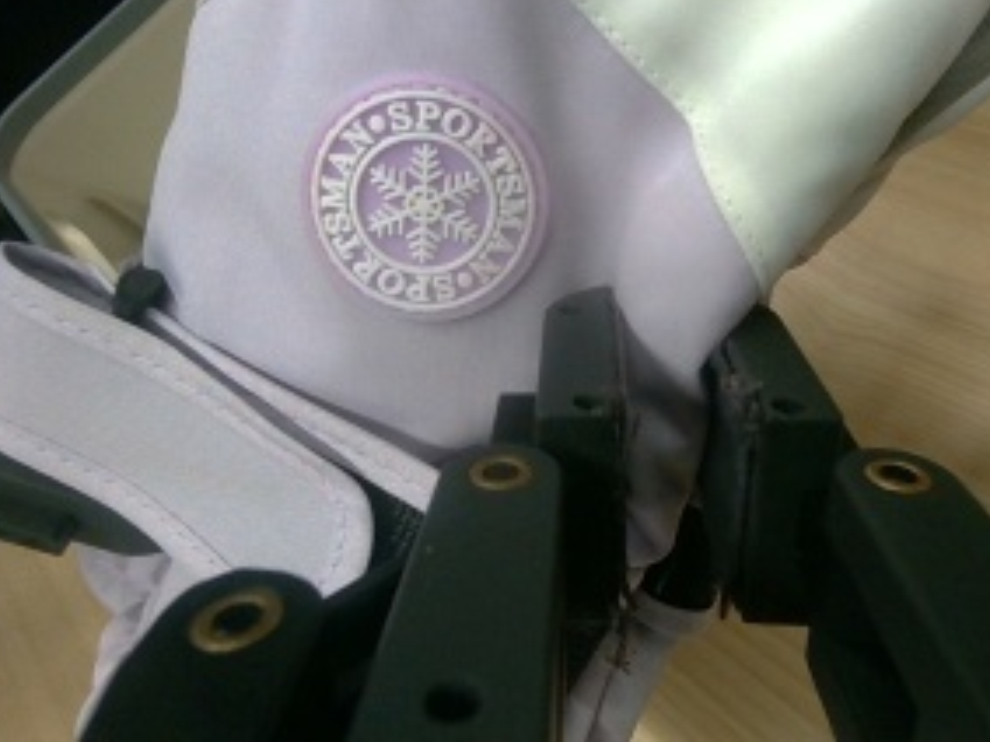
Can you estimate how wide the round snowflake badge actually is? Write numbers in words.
Twenty-eight millimetres
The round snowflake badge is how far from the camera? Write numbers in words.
Ninety-four millimetres
